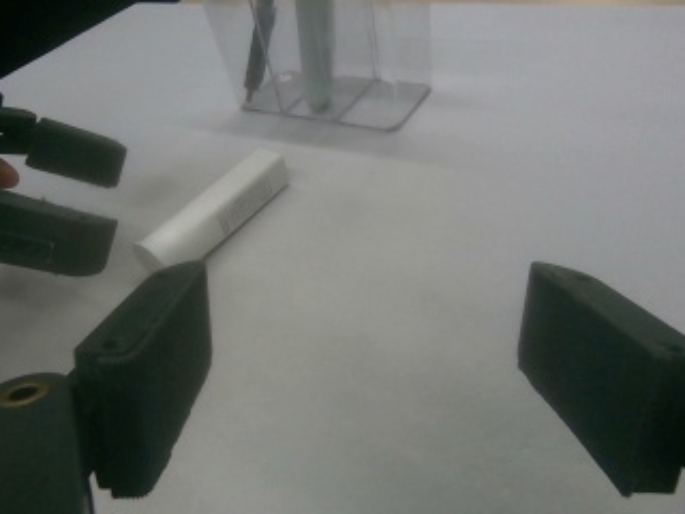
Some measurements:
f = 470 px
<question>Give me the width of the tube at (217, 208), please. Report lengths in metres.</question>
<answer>0.025 metres, roughly.</answer>
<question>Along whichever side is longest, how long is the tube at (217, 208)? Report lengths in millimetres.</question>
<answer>Maybe 91 millimetres.</answer>
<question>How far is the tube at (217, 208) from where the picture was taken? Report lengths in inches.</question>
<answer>It's roughly 8.9 inches from the lens.</answer>
